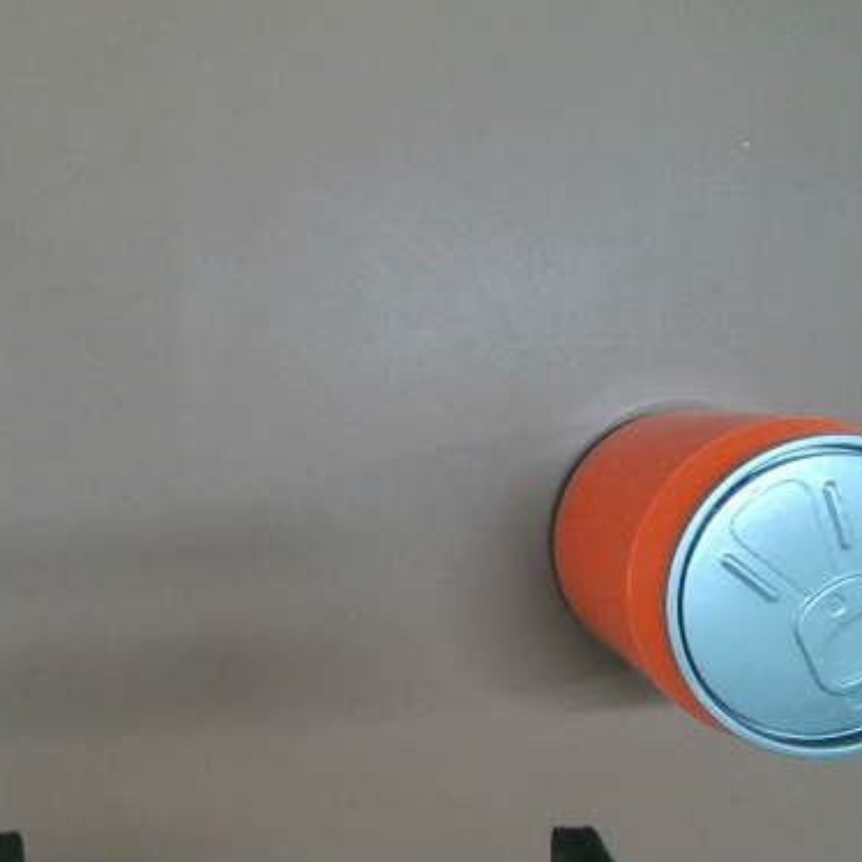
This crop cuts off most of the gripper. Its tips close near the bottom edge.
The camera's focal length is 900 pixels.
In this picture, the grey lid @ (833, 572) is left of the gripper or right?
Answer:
From what I can see, right.
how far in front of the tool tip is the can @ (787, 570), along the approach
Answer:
27.7 cm.
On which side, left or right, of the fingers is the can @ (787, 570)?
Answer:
Right for the can @ (787, 570).
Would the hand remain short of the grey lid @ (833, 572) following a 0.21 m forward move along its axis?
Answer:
Yes
